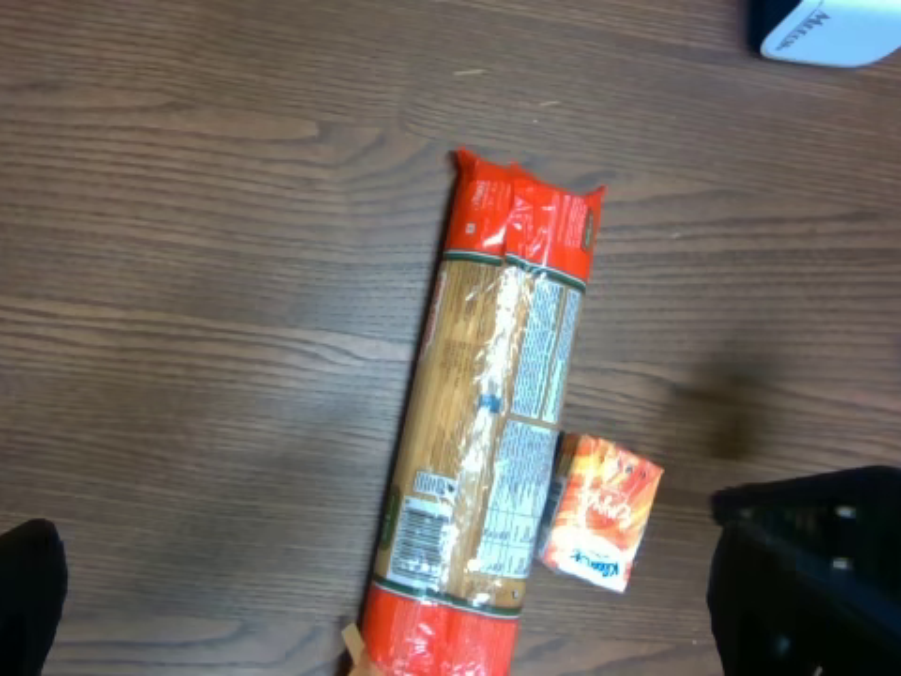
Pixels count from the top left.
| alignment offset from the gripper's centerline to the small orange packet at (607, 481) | 125 millimetres right, 144 millimetres down |
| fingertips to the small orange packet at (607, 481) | 272 millimetres |
